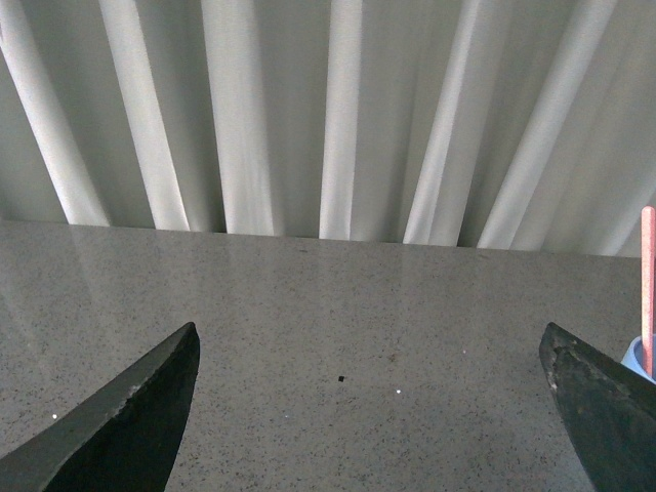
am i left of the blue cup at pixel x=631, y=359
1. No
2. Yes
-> 2.
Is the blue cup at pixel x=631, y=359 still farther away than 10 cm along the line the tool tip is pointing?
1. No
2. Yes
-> 2.
